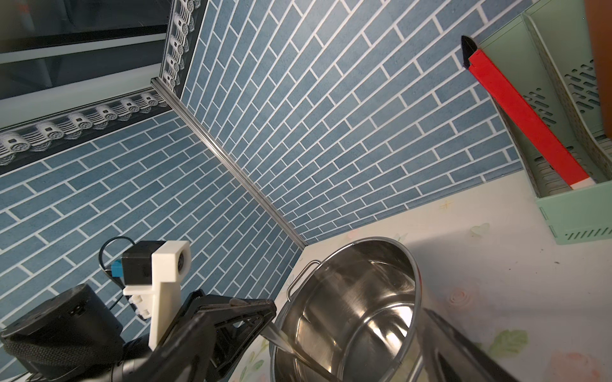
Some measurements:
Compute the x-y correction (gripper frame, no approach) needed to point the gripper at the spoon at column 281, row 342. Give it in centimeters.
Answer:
3.5 centimeters left and 17.9 centimeters down
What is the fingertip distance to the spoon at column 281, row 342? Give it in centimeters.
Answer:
20.8 centimeters
